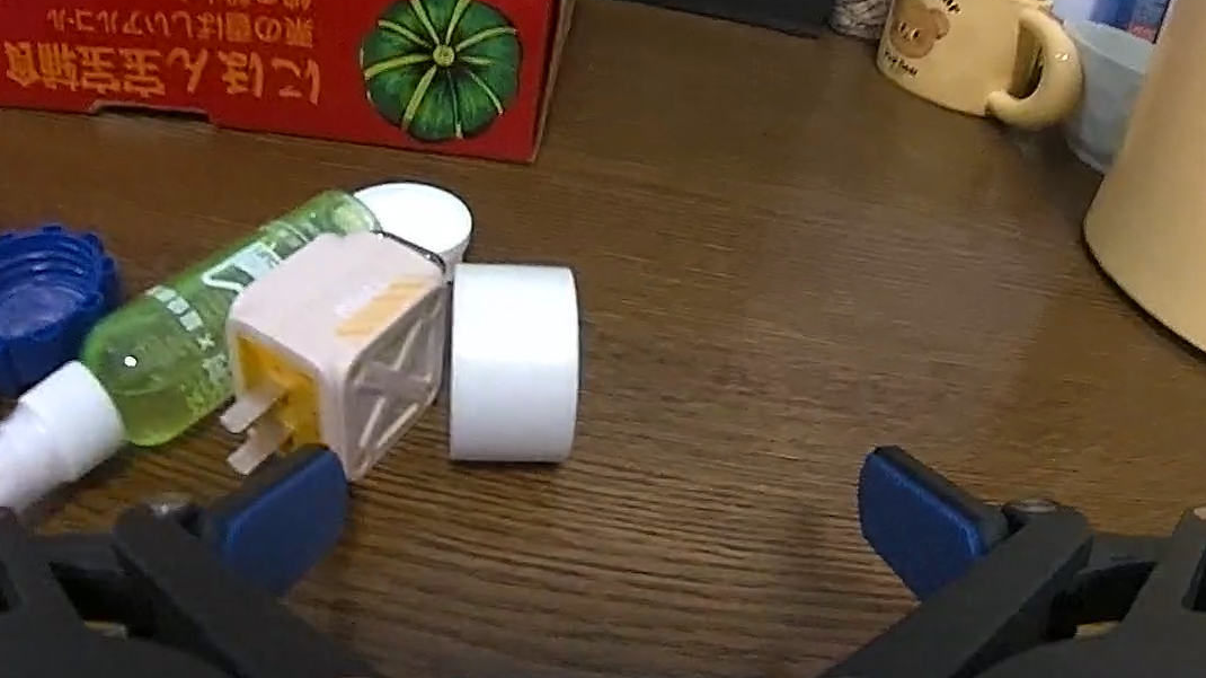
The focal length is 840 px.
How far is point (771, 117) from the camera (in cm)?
40.0
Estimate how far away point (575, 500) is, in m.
0.189
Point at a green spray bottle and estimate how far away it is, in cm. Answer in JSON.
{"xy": [197, 345], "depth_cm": 17.3}
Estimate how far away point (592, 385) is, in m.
0.223
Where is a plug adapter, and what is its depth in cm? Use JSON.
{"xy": [338, 357], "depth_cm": 16.0}
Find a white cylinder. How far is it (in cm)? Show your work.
Location: (513, 362)
Endpoints: (512, 463), (516, 266)
Size in the image = √((516 - 512)² + (463 - 266)²) = 197 px
Physical size ≈ 4.3 cm
Depth = focal length × physical size / size in the image = 840 × 4.3 / 197 = 18.3 cm
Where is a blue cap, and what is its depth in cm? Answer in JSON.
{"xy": [23, 306], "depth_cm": 19.3}
